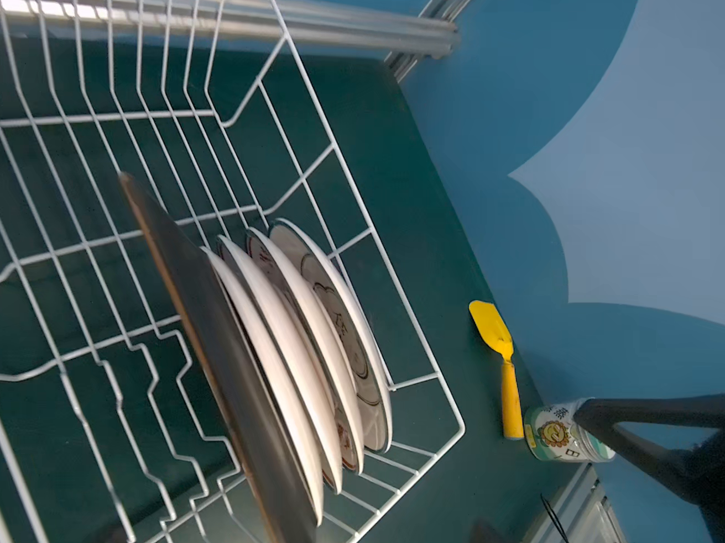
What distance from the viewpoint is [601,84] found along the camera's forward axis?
589 millimetres

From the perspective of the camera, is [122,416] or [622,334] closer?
[122,416]

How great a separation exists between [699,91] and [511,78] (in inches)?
8.30

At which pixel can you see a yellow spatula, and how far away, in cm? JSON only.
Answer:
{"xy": [511, 406], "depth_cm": 56.9}

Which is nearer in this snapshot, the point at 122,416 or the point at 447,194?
the point at 122,416

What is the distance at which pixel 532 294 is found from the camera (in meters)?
0.694

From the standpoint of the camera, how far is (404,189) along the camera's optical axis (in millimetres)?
624

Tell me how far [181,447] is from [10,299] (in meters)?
0.173

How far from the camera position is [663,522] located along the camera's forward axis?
63.9cm

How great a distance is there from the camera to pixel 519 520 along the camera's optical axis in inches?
20.97

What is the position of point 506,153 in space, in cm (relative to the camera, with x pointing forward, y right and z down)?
(67.4, 22.0, -16.7)

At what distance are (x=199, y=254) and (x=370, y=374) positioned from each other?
121mm

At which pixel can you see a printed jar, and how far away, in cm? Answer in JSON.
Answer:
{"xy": [559, 432], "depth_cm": 57.0}

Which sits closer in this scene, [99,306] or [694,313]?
[99,306]

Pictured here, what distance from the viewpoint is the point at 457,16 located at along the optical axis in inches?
26.61

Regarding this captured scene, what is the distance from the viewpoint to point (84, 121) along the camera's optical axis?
0.320 metres

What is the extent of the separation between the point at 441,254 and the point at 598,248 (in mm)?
217

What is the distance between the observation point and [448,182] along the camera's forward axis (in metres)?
0.739

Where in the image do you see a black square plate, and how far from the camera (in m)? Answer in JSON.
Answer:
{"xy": [231, 373], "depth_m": 0.148}

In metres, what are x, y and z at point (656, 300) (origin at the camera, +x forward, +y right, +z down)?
(0.597, 0.397, 0.044)
